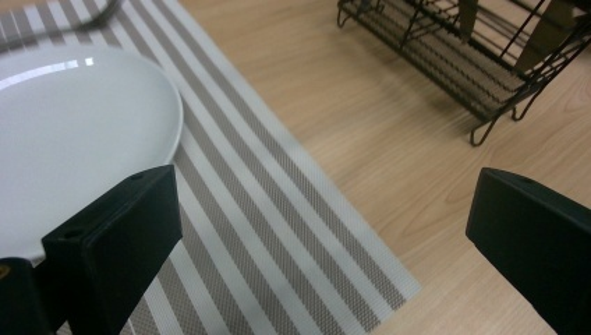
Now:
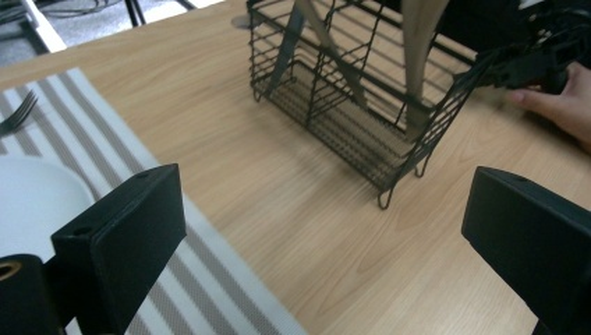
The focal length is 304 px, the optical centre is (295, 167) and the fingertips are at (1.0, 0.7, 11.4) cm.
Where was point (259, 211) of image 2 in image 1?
[342, 130]
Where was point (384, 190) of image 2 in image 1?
[485, 123]
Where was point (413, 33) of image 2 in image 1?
out of view
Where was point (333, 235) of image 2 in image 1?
[420, 163]
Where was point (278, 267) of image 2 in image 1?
[361, 184]
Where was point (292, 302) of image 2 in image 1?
[375, 219]
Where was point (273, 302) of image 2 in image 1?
[356, 216]
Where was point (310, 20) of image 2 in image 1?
out of view
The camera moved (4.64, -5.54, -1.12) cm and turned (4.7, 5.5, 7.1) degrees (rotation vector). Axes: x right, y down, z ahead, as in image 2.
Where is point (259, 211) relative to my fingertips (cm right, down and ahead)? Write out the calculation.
Same point in image 1: (342, 130)
Lens distortion: small
Corrected for the turn = (342, 130) rotated by (-4.7, -5.5, -7.1) degrees = (309, 152)
Parallax in y = 152 - 211 = -59 px
Pixels from centre = 152 - 167 = -15 px
Depth = (focal length * move down - pixels from centre * move ahead) / parallax = (304 * (-5.54) - (-15) * (-1.12)) / (-59) = (-1684.16 - 16.8) / (-59) = -1700.96 / (-59) = 28.8 cm
Right of the camera = (x - centre x) * depth / focal length = (259 - 295) * 28.8 / 304 = -3.4 cm
Down from the camera = (y - centre y) * depth / focal length = (211 - 167) * 28.8 / 304 = 4.2 cm
Offset = (right, down, depth) - fingertips = (-3.4, 4.2, 28.8) - (1.0, 0.7, 11.4) = (-4.4, 3.5, 17.4) cm
Is that point where the fingertips would close? no
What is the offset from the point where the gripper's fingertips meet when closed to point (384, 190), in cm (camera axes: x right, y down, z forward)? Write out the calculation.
Same point in image 1: (485, 123)
Lens distortion: small
Corrected for the turn = (485, 123) rotated by (-4.7, -5.5, -7.1) degrees = (440, 130)
Parallax in y = 130 - 190 = -60 px
Pixels from centre = 130 - 167 = -37 px
Depth = (focal length * move down - pixels from centre * move ahead) / parallax = (304 * (-5.54) - (-37) * (-1.12)) / (-60) = (-1684.16 - 41.44) / (-60) = -1725.6 / (-60) = 28.8 cm
Right of the camera = (x - centre x) * depth / focal length = (384 - 295) * 28.8 / 304 = 8.4 cm
Down from the camera = (y - centre y) * depth / focal length = (190 - 167) * 28.8 / 304 = 2.2 cm
Offset = (right, down, depth) - fingertips = (8.4, 2.2, 28.8) - (1.0, 0.7, 11.4) = (7.4, 1.5, 17.4) cm
Is that point where the fingertips would close? no
